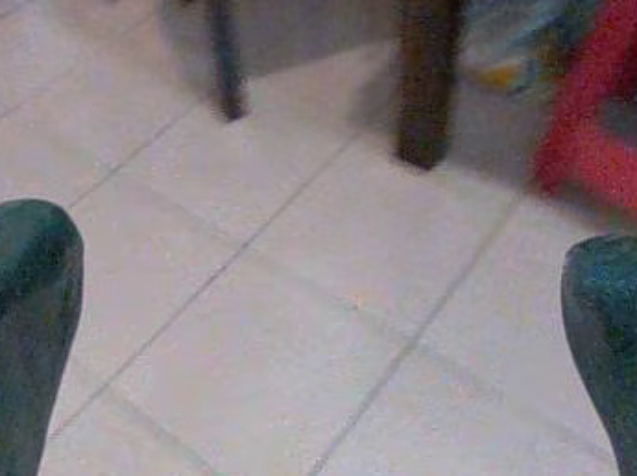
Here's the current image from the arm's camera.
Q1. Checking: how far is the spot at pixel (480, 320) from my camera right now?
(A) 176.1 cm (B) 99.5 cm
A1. B

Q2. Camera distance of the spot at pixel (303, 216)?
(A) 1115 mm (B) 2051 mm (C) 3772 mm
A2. A

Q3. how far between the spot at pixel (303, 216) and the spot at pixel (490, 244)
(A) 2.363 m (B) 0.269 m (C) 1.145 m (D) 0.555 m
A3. B

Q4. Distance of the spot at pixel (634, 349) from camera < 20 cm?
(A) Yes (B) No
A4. A

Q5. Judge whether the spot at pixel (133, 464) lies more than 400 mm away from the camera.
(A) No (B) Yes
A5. B

